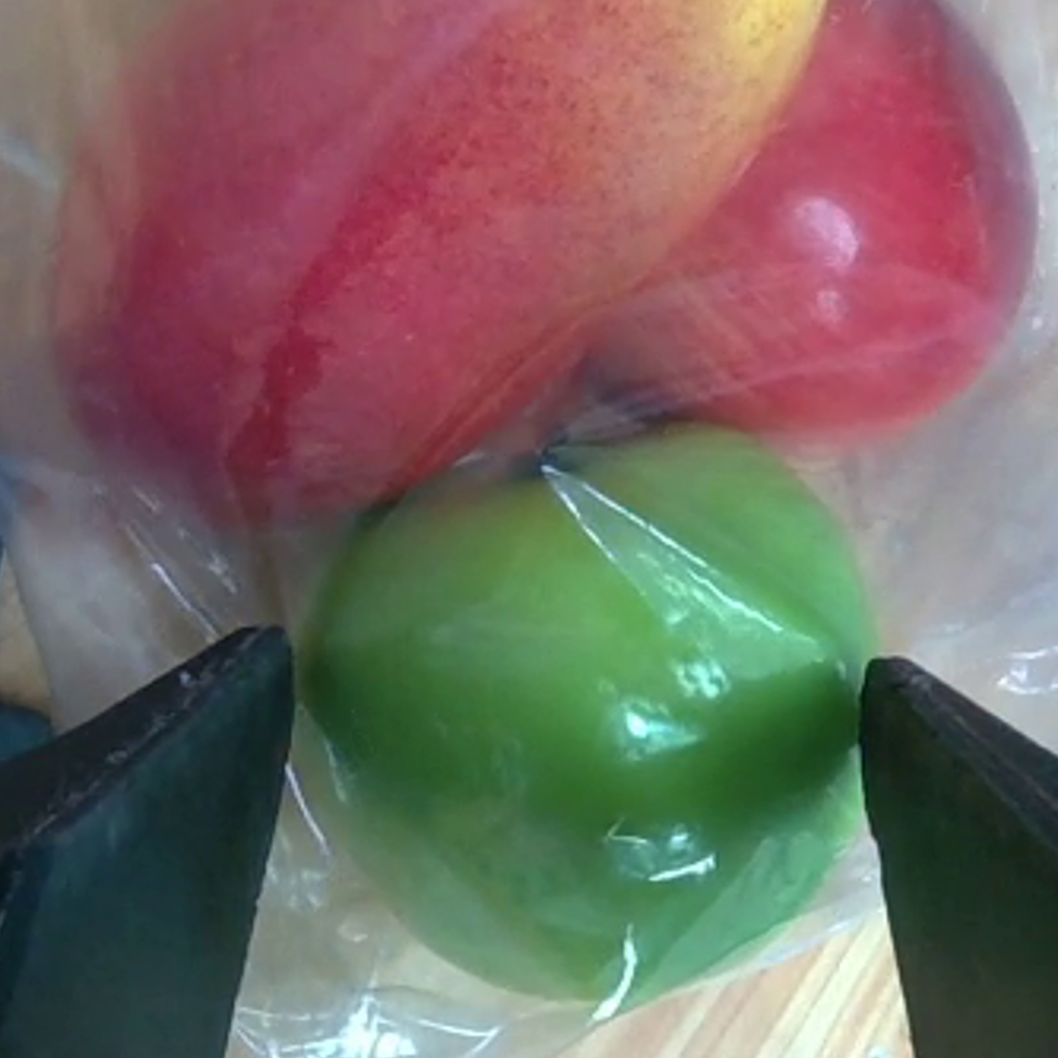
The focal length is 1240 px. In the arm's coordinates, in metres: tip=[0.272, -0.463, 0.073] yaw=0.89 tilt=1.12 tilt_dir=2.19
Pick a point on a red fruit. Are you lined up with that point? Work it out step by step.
Red fruit: pixel (860, 223)
Where the gripper would land, going straight down: (570, 671)
Offset right in the image ≈ 0.017 m
Offset up in the image ≈ 0.050 m
Image right, in the arm's axes = (cos(yaw), sin(yaw)) = (cos(0.89), sin(0.89)) = (0.629, 0.777)
Image up, in the arm's axes = (-sin(yaw), cos(yaw)) = (-0.777, 0.629)
Move = offset right × image right + offset up × image up = 0.017 × (0.629, 0.777) + 0.050 × (-0.777, 0.629) = (-0.028, 0.045) m
Goal = tip + move = (0.272, -0.463) + (-0.028, 0.045) = (0.244, -0.418) m
Length of the move = √((-0.028)² + 0.045²) = 0.053 m
Lined up (within 0.02 m)? 0.053 ≥ 0.02, so no
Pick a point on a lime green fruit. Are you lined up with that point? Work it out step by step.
Lime green fruit: pixel (590, 701)
Where the gripper would land, going straight down: (570, 671)
Offset right in the image ≈ -0.007 m
Offset up in the image ≈ -0.003 m
Image right, in the arm's axes = (cos(yaw), sin(yaw)) = (cos(0.89), sin(0.89)) = (0.629, 0.777)
Image up, in the arm's axes = (-sin(yaw), cos(yaw)) = (-0.777, 0.629)
Move = offset right × image right + offset up × image up = -0.007 × (0.629, 0.777) + (-0.003) × (-0.777, 0.629) = (-0.002, -0.007) m
Goal = tip + move = (0.272, -0.463) + (-0.002, -0.007) = (0.270, -0.470) m
Length of the move = √((-0.002)² + (-0.007)²) = 0.007 m
Lined up (within 0.02 m)? 0.007 < 0.02, so yes
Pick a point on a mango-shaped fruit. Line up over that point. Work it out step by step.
Mango-shaped fruit: pixel (435, 128)
Where the gripper would land, going straight down: (570, 671)
Offset right in the image ≈ -0.032 m
Offset up in the image ≈ 0.049 m
Image right, in the arm's axes = (cos(yaw), sin(yaw)) = (cos(0.89), sin(0.89)) = (0.629, 0.777)
Image up, in the arm's axes = (-sin(yaw), cos(yaw)) = (-0.777, 0.629)
Move = offset right × image right + offset up × image up = -0.032 × (0.629, 0.777) + 0.049 × (-0.777, 0.629) = (-0.058, 0.006) m
Goal = tip + move = (0.272, -0.463) + (-0.058, 0.006) = (0.214, -0.457) m
Length of the move = √((-0.058)² + 0.006²) = 0.058 m
Lined up before moving (within 0.02 m)? 0.058 ≥ 0.02, so no
